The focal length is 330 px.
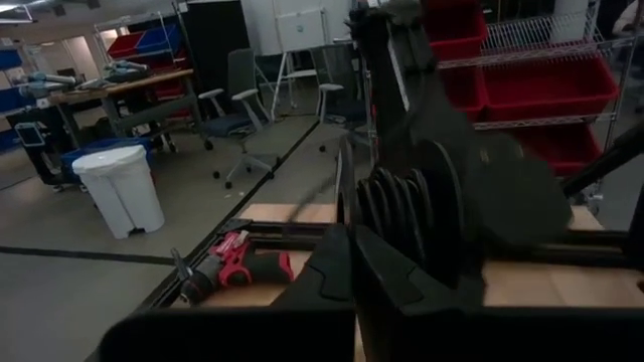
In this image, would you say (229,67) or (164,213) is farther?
(229,67)

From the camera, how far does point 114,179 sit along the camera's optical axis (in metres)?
2.26

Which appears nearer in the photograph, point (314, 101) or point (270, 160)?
point (270, 160)

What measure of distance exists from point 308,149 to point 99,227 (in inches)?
82.50

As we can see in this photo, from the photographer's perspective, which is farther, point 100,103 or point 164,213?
point 100,103

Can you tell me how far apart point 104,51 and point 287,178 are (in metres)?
4.02

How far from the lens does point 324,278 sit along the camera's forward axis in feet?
0.23

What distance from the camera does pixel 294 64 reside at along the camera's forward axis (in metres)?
5.38

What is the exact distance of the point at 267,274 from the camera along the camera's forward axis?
554mm

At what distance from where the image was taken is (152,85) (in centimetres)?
360.4

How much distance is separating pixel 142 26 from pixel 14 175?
8.948ft

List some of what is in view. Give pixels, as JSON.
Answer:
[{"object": "cord", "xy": [403, 216]}]

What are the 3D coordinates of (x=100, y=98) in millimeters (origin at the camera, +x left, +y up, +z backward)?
(2116, 812, -3044)

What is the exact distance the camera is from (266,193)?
278.3 cm

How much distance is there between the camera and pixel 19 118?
10.545 feet

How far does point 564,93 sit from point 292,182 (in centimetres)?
202.7

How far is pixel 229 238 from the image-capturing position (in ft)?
2.02

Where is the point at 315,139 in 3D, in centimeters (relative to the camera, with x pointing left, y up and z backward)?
(10.5, 54.2, -396.2)
